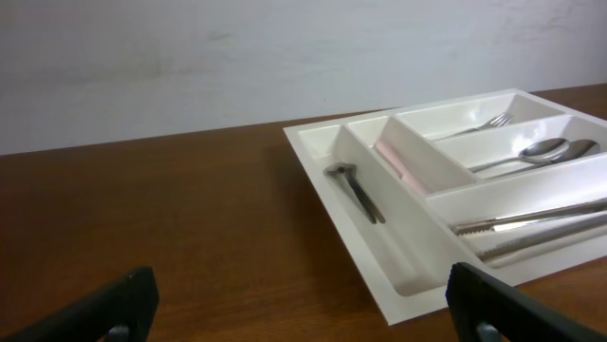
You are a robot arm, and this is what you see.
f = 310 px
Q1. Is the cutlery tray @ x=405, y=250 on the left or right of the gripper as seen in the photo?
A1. Right.

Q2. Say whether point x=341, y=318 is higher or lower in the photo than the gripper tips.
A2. Lower.

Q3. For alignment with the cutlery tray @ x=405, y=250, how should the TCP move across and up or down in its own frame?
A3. Right by 10.4 cm, down by 13.9 cm.

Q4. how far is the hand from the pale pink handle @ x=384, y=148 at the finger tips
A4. About 41.9 cm.

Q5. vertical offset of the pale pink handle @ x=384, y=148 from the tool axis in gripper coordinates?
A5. Down by 11.0 cm.

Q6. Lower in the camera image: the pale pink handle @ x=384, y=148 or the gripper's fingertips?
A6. The gripper's fingertips.

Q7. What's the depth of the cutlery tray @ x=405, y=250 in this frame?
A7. About 31.6 cm.

